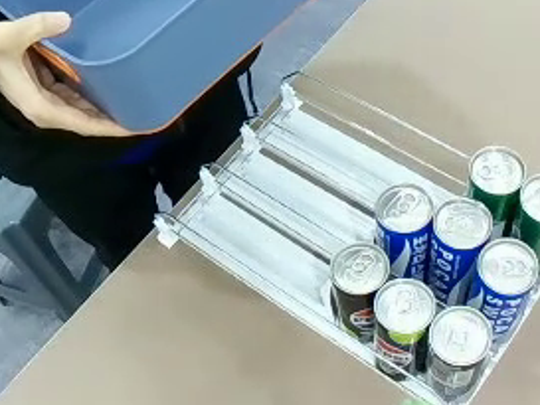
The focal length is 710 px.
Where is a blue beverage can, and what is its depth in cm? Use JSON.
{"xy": [404, 206], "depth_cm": 60.0}
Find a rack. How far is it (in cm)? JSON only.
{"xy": [293, 190], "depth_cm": 79.4}
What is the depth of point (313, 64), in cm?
88.8
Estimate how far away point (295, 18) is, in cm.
218.6
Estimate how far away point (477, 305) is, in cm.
58.4
